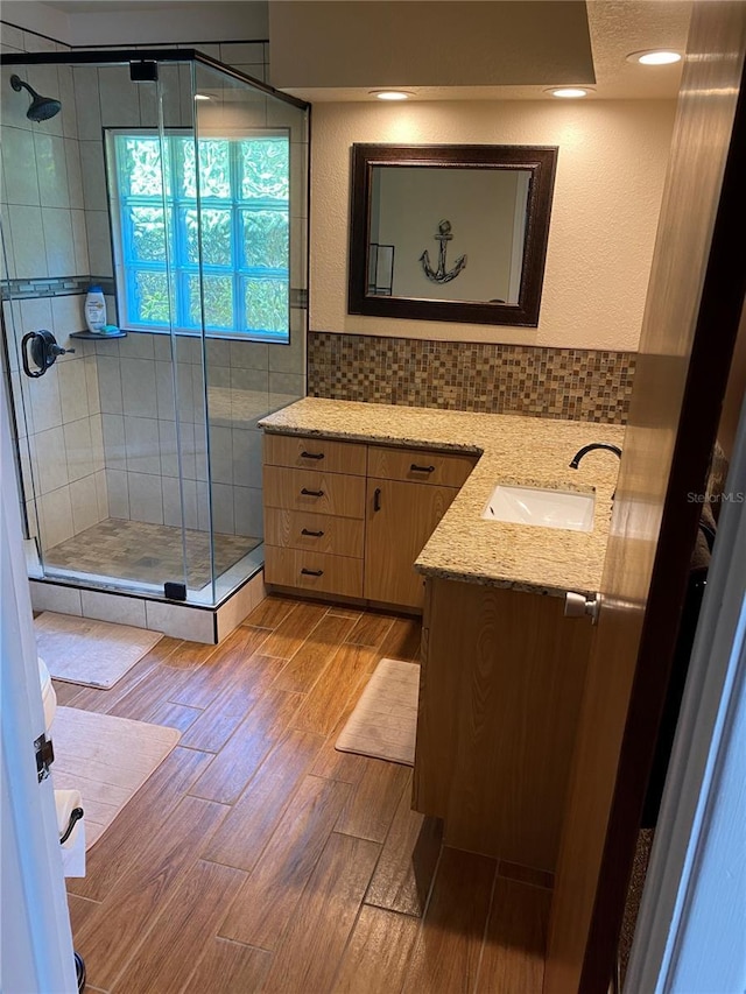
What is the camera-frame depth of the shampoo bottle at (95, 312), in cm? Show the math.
Opposite edges: (94, 285), (96, 333)
True size parallel to the image plane: about 23.5 cm
Size in pixels = sqrt((96 - 94)^2 + (333 - 285)^2) = 48 px
Focal length: about 730 px
Depth = focal length * true size / size in pixels = 730 * 23.5 / 48 = 357.4 cm
